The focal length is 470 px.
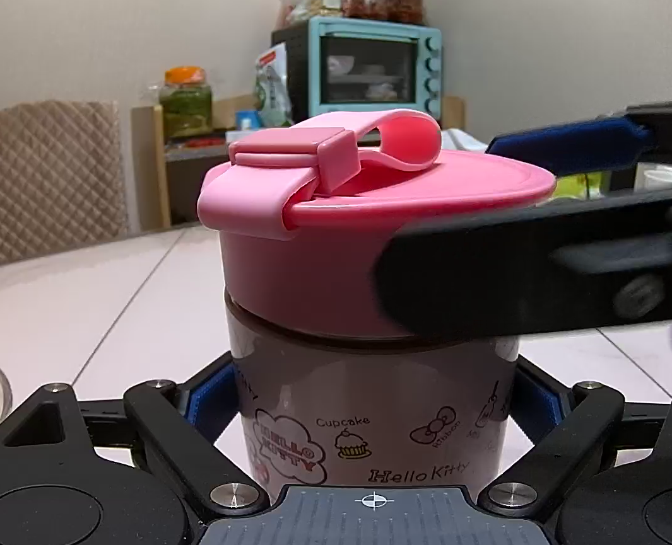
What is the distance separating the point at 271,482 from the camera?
0.402ft

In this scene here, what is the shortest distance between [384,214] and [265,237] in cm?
2.3

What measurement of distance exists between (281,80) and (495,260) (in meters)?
1.131

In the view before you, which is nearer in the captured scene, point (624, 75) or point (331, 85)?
point (624, 75)

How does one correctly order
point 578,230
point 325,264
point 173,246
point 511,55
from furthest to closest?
point 511,55, point 173,246, point 325,264, point 578,230

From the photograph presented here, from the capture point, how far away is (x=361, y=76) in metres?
1.178

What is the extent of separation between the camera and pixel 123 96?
109.3 centimetres

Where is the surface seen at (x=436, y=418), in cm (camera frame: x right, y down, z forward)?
(2.2, 3.3, 10.1)

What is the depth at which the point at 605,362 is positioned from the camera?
0.836 feet

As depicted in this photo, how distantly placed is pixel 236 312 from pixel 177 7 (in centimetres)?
127.8

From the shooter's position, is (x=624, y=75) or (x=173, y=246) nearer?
(x=173, y=246)

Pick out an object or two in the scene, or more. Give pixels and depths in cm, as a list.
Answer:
- brownish printed plastic bottle (371, 408): 9.9 cm

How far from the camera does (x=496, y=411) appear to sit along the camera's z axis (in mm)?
111

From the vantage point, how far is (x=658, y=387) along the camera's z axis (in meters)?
0.224

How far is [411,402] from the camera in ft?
0.323

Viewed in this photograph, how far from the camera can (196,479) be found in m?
0.069

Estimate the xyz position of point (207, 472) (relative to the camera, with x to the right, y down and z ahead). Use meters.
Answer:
(-0.022, 0.033, 0.072)

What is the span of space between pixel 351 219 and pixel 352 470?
0.197 ft
